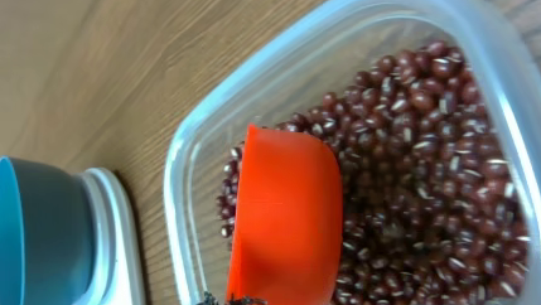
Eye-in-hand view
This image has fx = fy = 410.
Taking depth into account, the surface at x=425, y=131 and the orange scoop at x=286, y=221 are 6 centimeters apart.
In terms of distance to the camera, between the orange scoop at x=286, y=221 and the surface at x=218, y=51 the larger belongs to the surface at x=218, y=51.
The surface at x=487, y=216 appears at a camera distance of 13 centimeters.
